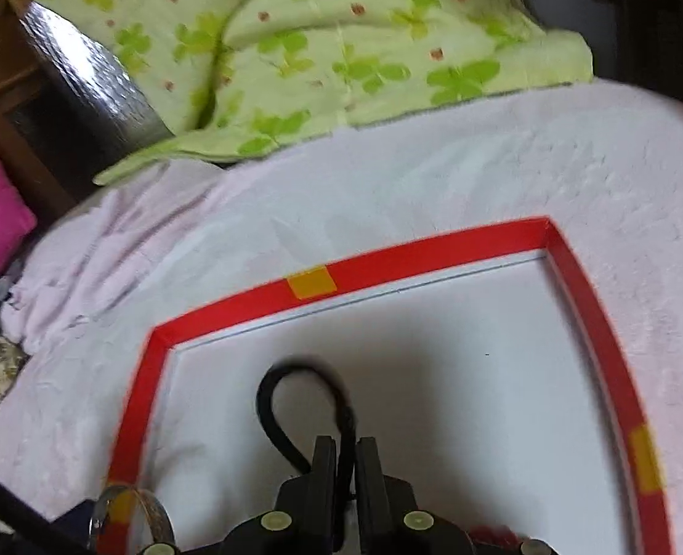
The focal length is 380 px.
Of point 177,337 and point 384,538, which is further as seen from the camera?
point 177,337

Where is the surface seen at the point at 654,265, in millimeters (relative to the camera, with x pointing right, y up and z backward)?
(183, 18, -167)

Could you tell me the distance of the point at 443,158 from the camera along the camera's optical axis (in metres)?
0.314

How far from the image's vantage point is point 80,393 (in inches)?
11.64

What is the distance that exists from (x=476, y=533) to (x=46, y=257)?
2.212ft

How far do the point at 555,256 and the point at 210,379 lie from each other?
0.212 metres

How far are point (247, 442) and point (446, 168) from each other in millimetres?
256

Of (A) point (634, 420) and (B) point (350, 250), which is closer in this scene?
(A) point (634, 420)

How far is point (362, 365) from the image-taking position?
0.186 metres

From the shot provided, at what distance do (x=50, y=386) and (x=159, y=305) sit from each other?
19.8 cm

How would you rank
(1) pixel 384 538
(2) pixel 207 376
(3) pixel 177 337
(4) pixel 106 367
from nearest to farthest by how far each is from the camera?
(1) pixel 384 538, (2) pixel 207 376, (3) pixel 177 337, (4) pixel 106 367

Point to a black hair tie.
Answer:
(305, 406)

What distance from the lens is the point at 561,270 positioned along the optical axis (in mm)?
170

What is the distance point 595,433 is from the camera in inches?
4.74

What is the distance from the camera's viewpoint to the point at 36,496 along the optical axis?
0.226 m

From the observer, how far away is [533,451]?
0.127 meters

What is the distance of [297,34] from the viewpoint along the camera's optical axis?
533 mm

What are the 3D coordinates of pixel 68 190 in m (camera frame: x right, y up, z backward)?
(-0.646, 0.245, -0.722)
